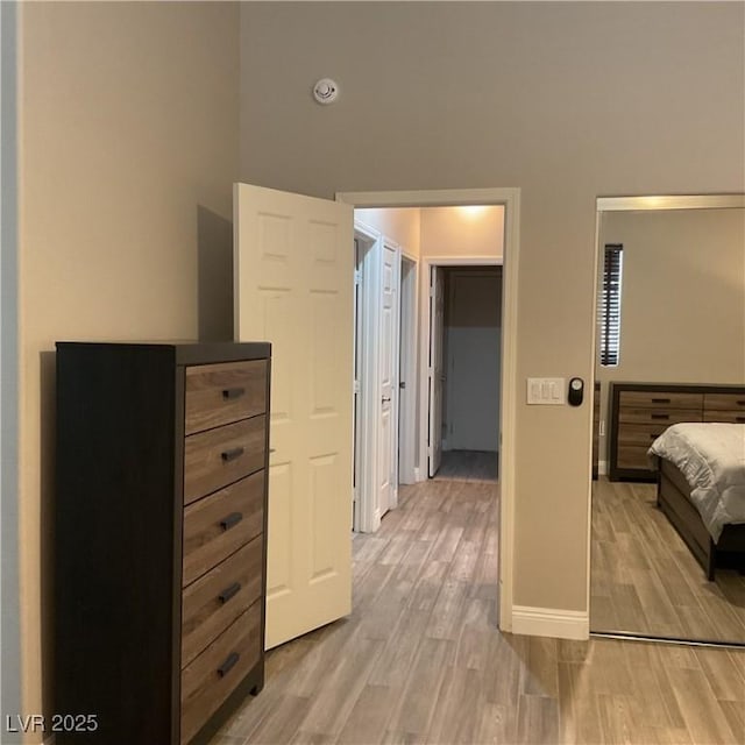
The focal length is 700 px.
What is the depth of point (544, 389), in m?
3.189
